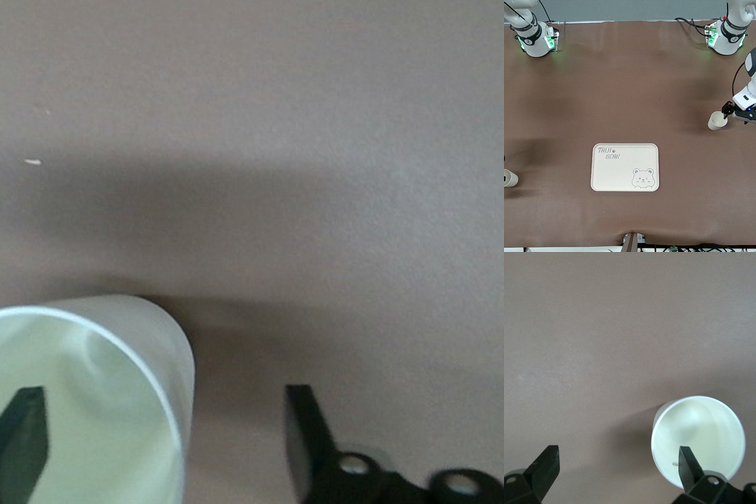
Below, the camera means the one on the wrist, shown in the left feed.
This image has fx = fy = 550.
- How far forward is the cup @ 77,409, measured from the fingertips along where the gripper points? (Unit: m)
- Around 0.042 meters to go.
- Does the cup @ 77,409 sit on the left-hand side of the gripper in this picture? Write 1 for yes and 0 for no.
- 1
